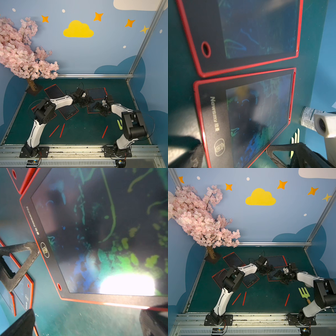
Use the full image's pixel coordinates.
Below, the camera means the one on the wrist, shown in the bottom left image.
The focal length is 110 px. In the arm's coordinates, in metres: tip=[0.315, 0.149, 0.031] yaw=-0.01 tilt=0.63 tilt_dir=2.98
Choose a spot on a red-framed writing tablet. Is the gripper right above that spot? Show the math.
Red-framed writing tablet: pixel (131, 229)
Where the gripper would land: (103, 300)
Offset right in the picture ≈ 0.017 m
Offset up in the picture ≈ 0.069 m
Picture right, in the arm's axes = (cos(yaw), sin(yaw)) = (cos(-0.01), sin(-0.01)) = (1.000, -0.010)
Picture up, in the arm's axes = (-sin(yaw), cos(yaw)) = (0.010, 1.000)
Move = offset right × picture right + offset up × picture up = 0.017 × (1.000, -0.010) + 0.069 × (0.010, 1.000) = (0.018, 0.069) m
Goal = tip + move = (0.315, 0.149) + (0.018, 0.069) = (0.333, 0.218) m
Length of the move = √(0.018² + 0.069²) = 0.071 m
Lined up (within 0.02 m)? 0.071 ≥ 0.02, so no
